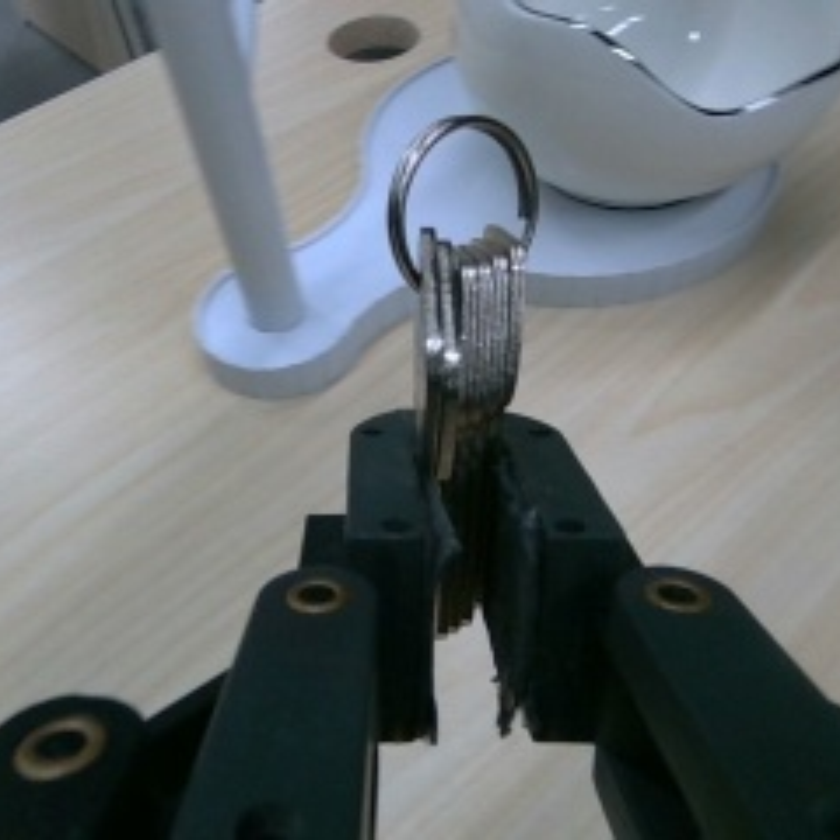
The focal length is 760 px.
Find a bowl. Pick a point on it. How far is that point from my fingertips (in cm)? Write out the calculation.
Where the fingertips would meet: at (453, 470), depth ≈ 11.4 cm
Bowl: at (659, 96), depth ≈ 21.6 cm
Ahead = object depth - fingertip depth = 21.6 - 11.4 = 10.2 cm
Right of the fingertips ≈ 6.8 cm
Down from the fingertips ≈ -10.0 cm
Total distance = √(ahead² + right² + down²) = √(10.2² + 6.8² + (-10.0)²) = 15.8 cm
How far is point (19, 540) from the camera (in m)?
0.23
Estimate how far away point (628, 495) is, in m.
0.23
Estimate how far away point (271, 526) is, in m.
0.23
